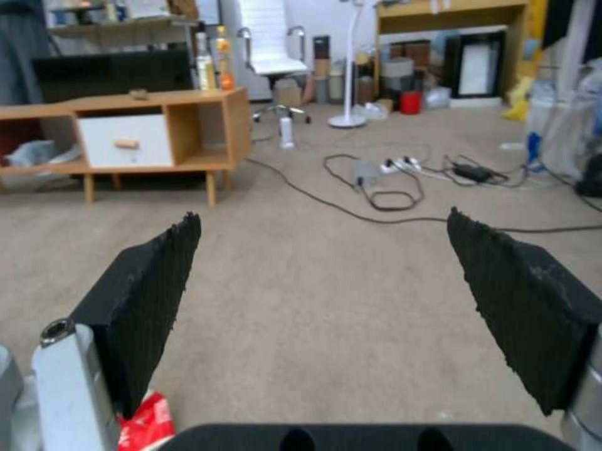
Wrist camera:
Tell me the distance between the surface at (301, 137) and the wrapper @ (148, 419). A rough figure will do. Answer: Around 7 feet.
I want to know how far the surface at (515, 91) is from the surface at (205, 186). A rough figure will do. Answer: Around 9 feet.
How far does the wrapper @ (148, 419) lie from the point of view of this shot? A rough figure will do. Answer: Around 2 feet.
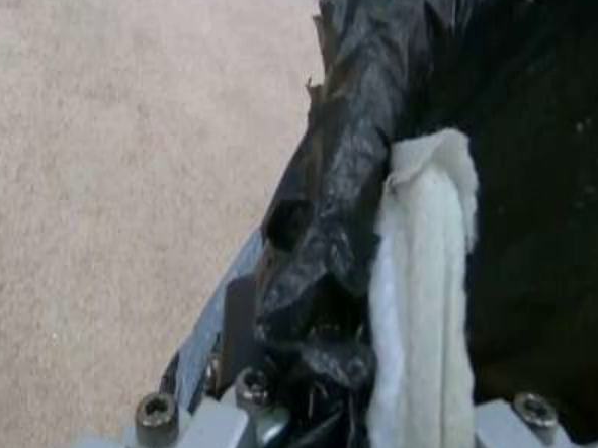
Tell me the distance between the surface at (256, 21) and the surface at (69, 397). A rough figure will do. Answer: Around 2 feet.
I want to know how far the surface at (69, 335) is from the surface at (195, 126). A rough figure will do. Answer: Around 1 foot.
How far does the surface at (195, 126) lie from the point of view of this shot? A rough figure will do. Answer: Around 2 feet.
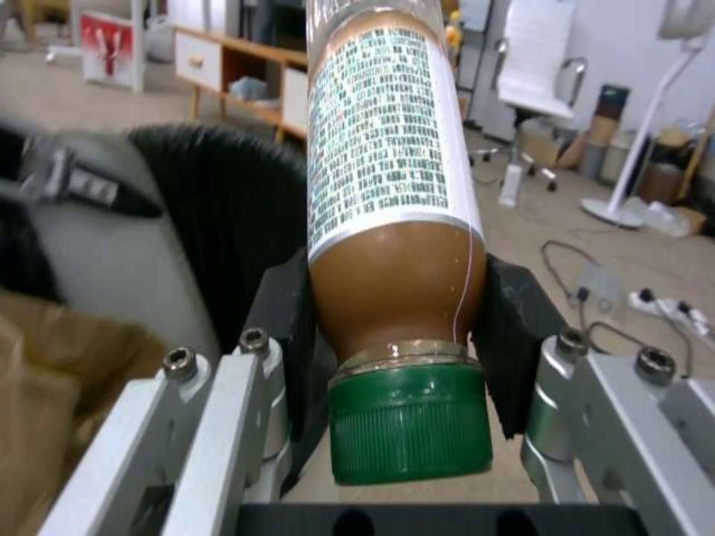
I want to know how far the green cap @ (410, 420) is from the surface at (137, 25). A rough figure will do. Answer: Around 9 feet.
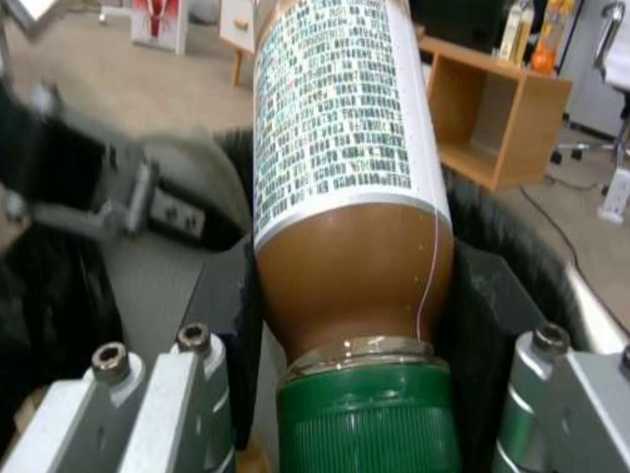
I want to know how far the green cap @ (369, 431) is from the surface at (468, 7). A rough figure will do. Answer: Around 5 feet.
